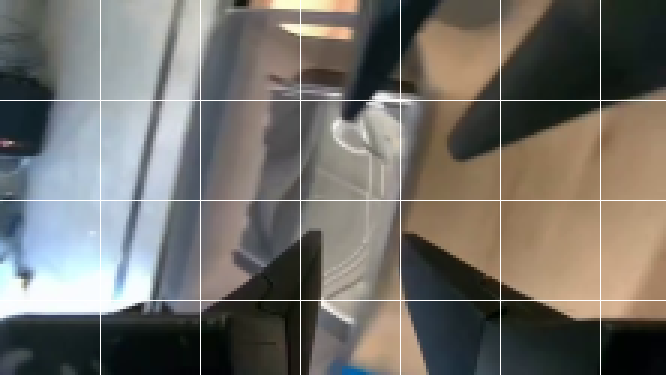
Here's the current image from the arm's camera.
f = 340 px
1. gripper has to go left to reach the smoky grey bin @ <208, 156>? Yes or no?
Yes
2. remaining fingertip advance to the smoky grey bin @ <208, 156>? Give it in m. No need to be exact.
Approximately 0.22 metres
